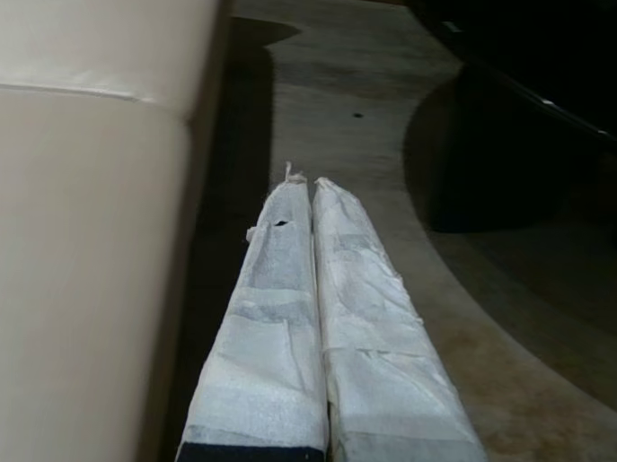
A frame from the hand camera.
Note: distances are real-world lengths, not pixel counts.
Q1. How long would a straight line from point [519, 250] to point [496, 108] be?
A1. 335 mm

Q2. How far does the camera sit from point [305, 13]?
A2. 1625 mm

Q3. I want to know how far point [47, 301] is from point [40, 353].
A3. 38 mm

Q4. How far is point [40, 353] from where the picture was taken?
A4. 327 mm

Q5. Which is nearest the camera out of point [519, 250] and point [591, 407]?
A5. point [591, 407]

